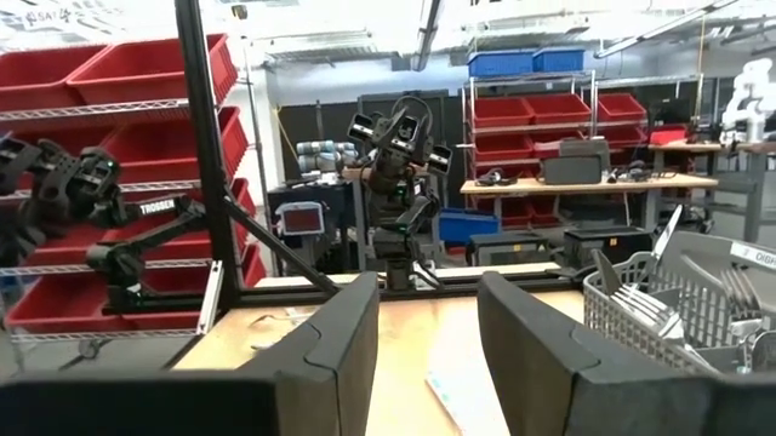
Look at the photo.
- the fork seen at <736, 285> side-to-side offset from the jaws: 0.322 meters to the right
- TCP advance needed to reach the fork seen at <736, 285>: 0.231 meters
